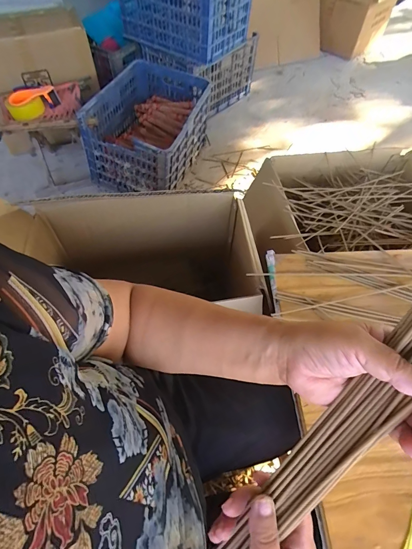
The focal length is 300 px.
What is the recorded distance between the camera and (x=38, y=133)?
43.00 inches

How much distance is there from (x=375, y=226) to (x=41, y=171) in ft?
3.917

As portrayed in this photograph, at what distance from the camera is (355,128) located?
1.447m

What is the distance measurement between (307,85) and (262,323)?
1782mm

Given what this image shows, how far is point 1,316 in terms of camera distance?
0.174 metres

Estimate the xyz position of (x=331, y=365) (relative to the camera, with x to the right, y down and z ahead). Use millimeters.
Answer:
(92, 67, 224)

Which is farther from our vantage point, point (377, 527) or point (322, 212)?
point (322, 212)

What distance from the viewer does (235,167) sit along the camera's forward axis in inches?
51.04

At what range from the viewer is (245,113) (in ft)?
4.819

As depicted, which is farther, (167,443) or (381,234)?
(381,234)

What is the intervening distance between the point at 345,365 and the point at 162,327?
0.540 ft

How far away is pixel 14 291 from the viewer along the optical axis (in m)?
0.195

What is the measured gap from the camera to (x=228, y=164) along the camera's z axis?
131.0cm

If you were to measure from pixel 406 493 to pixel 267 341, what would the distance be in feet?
1.004

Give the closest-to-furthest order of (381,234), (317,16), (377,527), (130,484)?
(130,484) < (377,527) < (381,234) < (317,16)

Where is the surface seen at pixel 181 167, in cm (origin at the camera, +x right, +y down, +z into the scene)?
(-9.2, -39.7, 112.6)

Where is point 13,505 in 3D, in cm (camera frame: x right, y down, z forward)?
(-9.0, 10.8, 14.2)

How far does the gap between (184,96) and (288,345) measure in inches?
48.79

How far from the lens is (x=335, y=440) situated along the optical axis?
0.764 ft

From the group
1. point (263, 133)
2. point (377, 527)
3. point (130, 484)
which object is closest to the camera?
point (130, 484)

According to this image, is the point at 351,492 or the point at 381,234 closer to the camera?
the point at 351,492

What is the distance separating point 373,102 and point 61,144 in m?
1.508

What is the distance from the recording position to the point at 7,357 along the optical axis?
0.167 meters
